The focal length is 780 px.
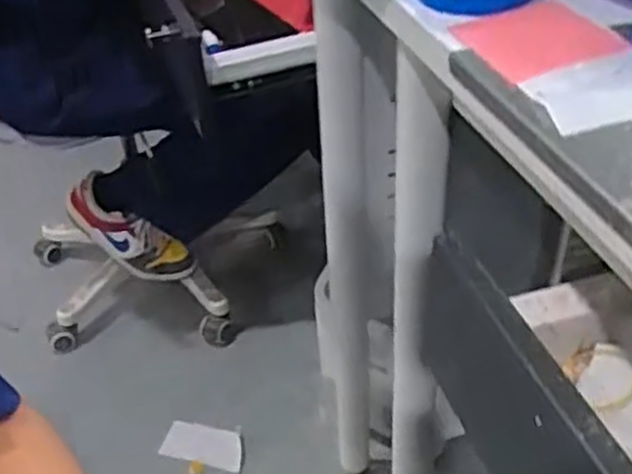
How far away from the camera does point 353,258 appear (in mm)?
1085

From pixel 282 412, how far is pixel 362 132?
0.63 m

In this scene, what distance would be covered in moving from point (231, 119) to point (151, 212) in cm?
30.3

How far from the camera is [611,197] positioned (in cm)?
35.7

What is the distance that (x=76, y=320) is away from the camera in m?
1.51

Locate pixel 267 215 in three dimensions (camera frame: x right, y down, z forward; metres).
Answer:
(-0.106, -0.043, 1.661)

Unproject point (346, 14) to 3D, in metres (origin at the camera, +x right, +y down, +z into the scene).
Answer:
(0.026, -0.196, 0.706)

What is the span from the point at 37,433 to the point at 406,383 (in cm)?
60.6

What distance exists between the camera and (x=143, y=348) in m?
1.51

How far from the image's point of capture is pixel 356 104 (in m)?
0.86

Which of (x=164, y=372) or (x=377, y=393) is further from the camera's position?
(x=164, y=372)

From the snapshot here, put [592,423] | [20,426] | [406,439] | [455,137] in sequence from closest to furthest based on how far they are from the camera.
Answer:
[20,426] < [592,423] < [455,137] < [406,439]

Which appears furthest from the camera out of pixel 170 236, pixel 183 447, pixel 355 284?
pixel 170 236

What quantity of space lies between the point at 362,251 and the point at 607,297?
0.58 m

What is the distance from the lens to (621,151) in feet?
1.23

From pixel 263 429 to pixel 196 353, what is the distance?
23.4 centimetres

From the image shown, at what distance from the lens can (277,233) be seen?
1729mm

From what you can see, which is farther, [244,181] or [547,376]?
[244,181]

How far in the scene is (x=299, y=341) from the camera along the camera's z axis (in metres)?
1.47

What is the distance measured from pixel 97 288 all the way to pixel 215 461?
44.9 cm

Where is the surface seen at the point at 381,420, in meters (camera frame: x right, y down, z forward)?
(0.102, 0.287, 1.208)

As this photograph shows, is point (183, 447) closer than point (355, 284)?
No

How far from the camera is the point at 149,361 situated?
1495 millimetres
